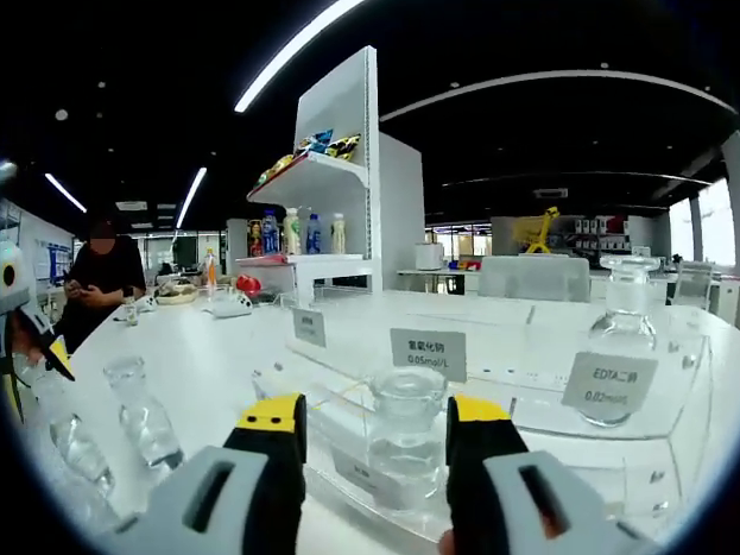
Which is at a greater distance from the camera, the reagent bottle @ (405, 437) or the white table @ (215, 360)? white table
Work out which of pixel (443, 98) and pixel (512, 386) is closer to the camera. pixel (512, 386)
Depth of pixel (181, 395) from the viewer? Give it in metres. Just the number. 0.221
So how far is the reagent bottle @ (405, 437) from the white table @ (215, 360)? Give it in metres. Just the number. 0.365
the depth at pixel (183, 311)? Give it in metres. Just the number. 0.702
